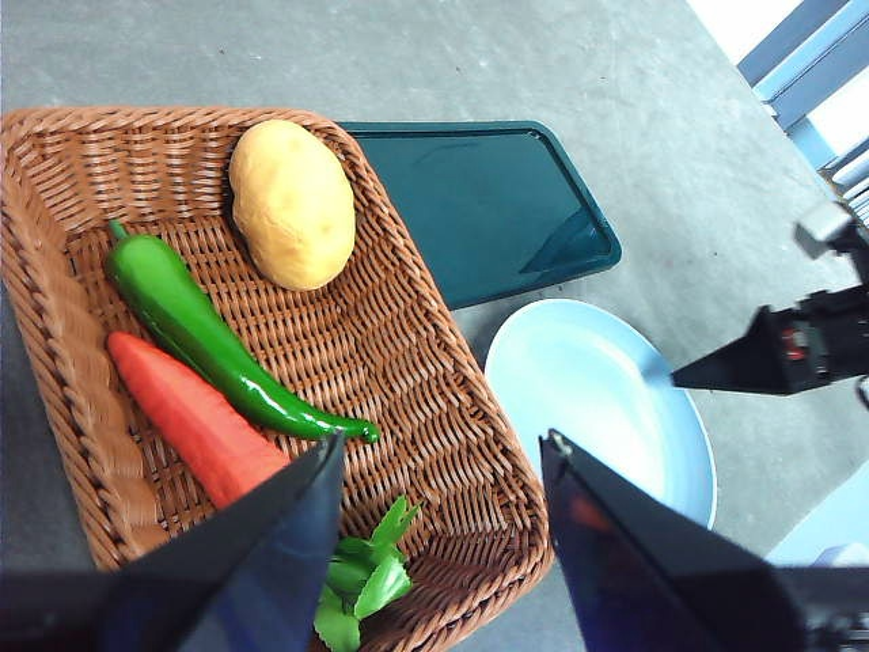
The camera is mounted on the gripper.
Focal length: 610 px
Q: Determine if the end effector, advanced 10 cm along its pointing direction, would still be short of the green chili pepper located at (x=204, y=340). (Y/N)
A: Y
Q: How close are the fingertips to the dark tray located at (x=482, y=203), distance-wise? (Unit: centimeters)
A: around 40.5 cm
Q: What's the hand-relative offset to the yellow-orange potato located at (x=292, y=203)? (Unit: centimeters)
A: 8.0 cm to the left, then 1.9 cm up, then 21.9 cm forward
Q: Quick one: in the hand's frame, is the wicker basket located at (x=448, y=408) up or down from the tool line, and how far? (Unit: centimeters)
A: 9.1 cm down
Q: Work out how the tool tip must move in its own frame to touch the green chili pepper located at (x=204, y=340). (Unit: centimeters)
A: 11.6 cm to the left, then 3.9 cm down, then 17.1 cm forward
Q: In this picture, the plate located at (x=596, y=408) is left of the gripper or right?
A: right
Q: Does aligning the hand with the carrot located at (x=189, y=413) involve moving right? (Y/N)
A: N
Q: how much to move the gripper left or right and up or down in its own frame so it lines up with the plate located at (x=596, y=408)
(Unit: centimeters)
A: 11.3 cm to the right, then 14.8 cm down
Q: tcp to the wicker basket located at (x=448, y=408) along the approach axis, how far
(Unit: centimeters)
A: around 20.0 cm
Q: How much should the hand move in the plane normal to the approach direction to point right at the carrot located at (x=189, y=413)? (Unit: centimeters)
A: 11.6 cm to the left, then 6.3 cm down
